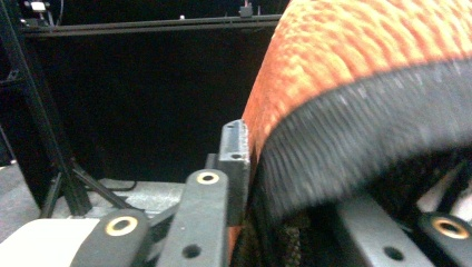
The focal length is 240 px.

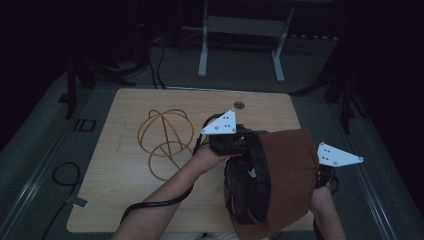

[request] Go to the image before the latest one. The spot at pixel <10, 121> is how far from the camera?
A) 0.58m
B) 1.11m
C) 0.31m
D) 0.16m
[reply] B) 1.11m
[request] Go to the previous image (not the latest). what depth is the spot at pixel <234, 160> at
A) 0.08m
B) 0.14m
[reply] A) 0.08m
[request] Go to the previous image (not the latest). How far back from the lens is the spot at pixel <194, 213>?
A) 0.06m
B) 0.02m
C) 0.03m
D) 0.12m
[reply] A) 0.06m
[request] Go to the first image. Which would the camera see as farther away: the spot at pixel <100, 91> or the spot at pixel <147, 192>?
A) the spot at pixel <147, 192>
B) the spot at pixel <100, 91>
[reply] A) the spot at pixel <147, 192>
